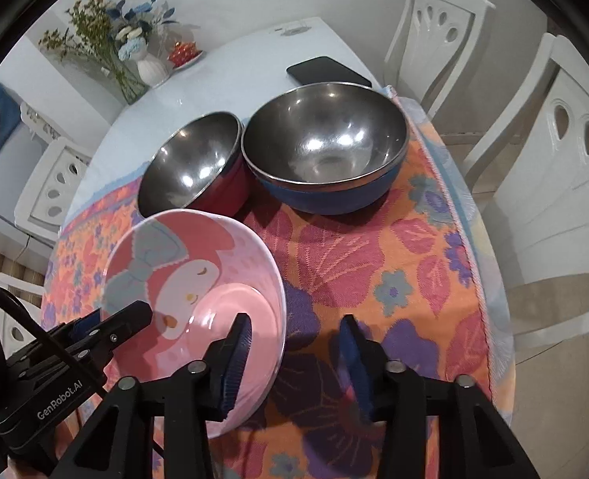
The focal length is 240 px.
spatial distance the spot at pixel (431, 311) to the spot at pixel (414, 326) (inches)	0.6
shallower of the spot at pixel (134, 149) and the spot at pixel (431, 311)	spot at pixel (431, 311)
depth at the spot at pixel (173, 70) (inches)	24.2
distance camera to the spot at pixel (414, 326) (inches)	5.4
